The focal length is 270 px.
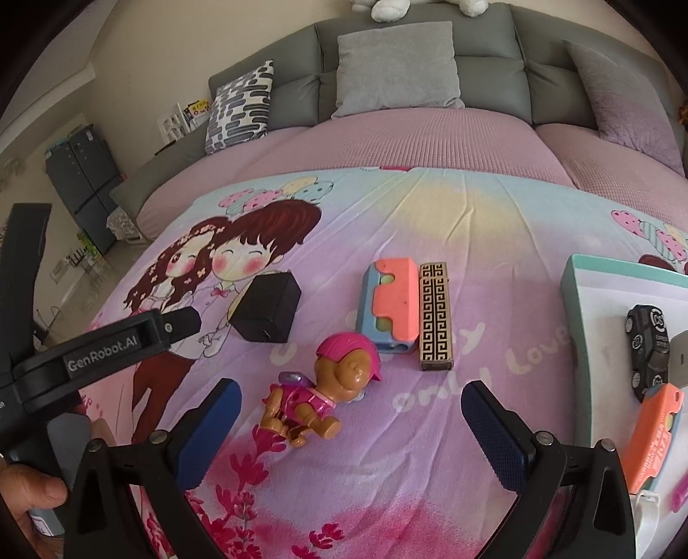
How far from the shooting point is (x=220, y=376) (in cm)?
18.8

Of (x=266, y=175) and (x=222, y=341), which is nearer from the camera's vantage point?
(x=222, y=341)

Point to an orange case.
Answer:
(651,443)

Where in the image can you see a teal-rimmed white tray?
(580, 301)

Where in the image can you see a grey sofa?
(490, 80)

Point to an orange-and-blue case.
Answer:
(394,305)

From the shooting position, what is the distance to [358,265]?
22.3 centimetres

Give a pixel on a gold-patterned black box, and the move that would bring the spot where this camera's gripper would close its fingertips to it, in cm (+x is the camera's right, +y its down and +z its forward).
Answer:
[434, 316], offset (5.4, -2.9, 3.4)

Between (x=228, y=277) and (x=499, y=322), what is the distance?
0.858 ft

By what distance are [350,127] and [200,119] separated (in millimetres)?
1485

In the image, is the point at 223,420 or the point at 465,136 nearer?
the point at 223,420

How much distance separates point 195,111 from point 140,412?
6.386ft

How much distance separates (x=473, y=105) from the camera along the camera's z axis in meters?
0.577

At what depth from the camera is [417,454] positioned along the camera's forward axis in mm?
124

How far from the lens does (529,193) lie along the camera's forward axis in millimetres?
236

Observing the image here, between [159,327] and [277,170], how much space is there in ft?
1.610

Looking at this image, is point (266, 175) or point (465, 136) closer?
point (465, 136)

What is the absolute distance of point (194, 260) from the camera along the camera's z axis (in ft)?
1.008

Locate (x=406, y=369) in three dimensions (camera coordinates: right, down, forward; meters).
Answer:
(0.036, 0.041, 0.161)

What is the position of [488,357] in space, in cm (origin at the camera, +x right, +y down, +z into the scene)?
(8.7, 3.3, 14.8)

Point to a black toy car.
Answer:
(647, 348)

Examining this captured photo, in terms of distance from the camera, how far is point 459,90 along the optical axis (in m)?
0.533

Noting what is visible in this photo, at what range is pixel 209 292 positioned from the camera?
262 mm
